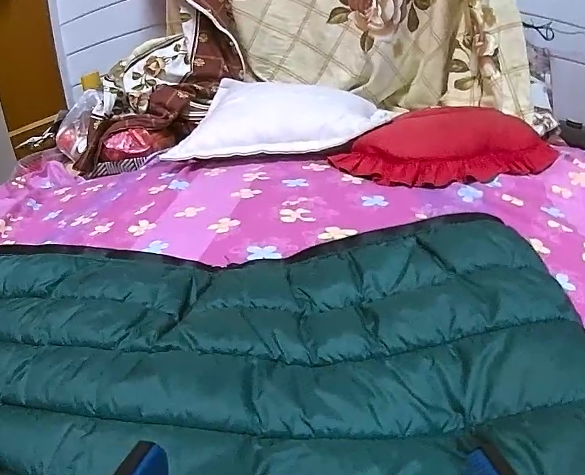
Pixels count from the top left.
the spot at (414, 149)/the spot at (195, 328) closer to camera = The spot at (195, 328)
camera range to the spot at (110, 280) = 24.5 centimetres
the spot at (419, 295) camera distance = 20.6 centimetres
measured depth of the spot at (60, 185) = 88.0 centimetres
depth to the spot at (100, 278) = 24.8 centimetres
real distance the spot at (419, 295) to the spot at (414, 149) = 45.0 centimetres
